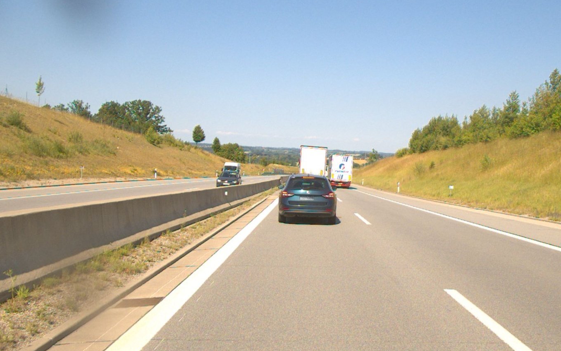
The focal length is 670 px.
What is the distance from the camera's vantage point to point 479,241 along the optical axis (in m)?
15.7

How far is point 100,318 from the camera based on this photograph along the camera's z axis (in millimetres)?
7399

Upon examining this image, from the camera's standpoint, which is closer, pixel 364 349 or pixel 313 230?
pixel 364 349

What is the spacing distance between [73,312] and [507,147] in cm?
6278

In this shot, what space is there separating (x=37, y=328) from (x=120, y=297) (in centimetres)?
198

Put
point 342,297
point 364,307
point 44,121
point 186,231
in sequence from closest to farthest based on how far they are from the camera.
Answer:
point 364,307 < point 342,297 < point 186,231 < point 44,121

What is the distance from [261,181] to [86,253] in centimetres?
3642

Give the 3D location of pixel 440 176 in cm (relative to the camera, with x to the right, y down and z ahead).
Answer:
(1668, 10, 6857)

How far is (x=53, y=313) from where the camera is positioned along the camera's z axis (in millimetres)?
7113

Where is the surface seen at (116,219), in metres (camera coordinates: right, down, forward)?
(-2.87, 0.74, 11.94)

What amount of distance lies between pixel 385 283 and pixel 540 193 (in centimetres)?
2745

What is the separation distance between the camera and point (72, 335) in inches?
263

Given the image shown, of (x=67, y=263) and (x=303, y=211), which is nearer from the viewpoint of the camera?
(x=67, y=263)

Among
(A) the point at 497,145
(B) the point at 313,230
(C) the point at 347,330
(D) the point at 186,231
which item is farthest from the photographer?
(A) the point at 497,145

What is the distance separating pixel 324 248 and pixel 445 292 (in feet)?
17.6

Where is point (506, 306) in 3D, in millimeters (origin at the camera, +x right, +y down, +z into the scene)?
(2689, 1483, 7810)

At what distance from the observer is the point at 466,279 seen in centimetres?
996

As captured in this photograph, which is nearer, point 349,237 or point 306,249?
point 306,249

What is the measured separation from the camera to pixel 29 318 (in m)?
6.78

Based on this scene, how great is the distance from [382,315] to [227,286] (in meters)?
2.65

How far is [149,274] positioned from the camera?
33.5 ft

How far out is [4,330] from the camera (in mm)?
6345

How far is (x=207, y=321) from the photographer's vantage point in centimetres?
695
